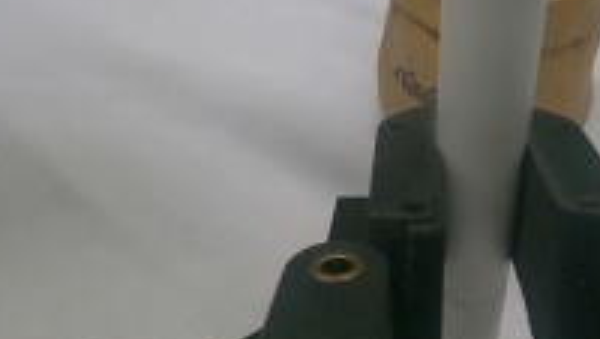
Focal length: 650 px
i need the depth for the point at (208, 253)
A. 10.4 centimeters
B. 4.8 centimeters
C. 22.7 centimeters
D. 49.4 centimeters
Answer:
C
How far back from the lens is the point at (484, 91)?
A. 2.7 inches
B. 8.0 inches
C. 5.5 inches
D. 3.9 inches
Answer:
A
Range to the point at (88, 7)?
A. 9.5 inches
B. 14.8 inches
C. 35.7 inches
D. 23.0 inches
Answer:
B
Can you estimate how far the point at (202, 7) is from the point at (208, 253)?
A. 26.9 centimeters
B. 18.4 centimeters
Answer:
B
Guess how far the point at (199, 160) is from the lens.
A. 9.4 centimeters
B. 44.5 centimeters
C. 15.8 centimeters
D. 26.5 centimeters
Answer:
D
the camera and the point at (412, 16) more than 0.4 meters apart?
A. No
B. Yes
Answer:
A
